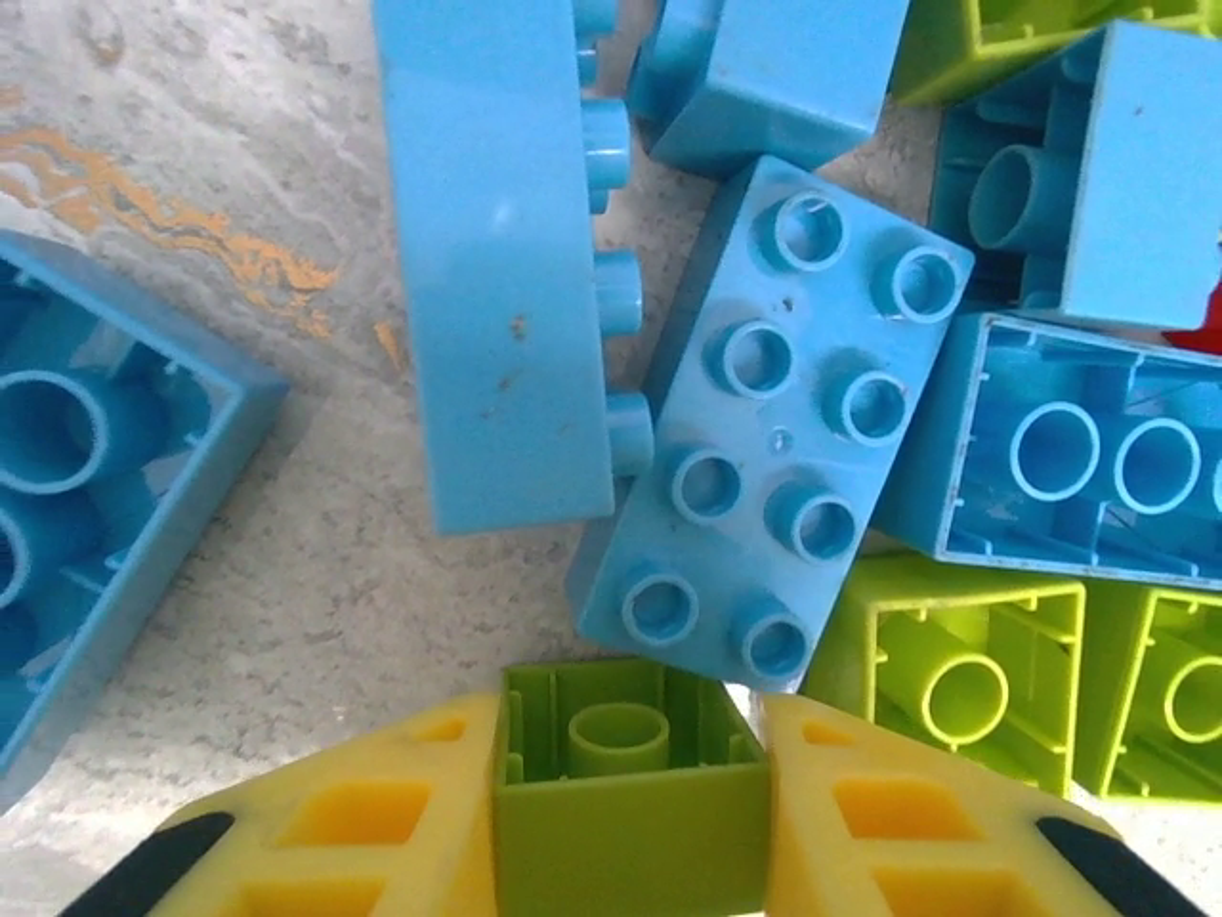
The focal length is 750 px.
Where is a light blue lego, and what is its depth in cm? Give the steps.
Position in the image: (816, 300)
Edge pixels: (667, 662), (857, 199)
Apparent size = √((857 - 667)² + (662 - 199)²) = 500 px
Real size ≈ 6.2 cm
Depth = focal length × real size / apparent size = 750 × 6.2 / 500 = 9.3 cm
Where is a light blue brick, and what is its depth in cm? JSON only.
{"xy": [739, 81], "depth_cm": 7.5}
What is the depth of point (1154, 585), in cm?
10.3
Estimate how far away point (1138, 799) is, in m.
0.11
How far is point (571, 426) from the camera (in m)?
0.08
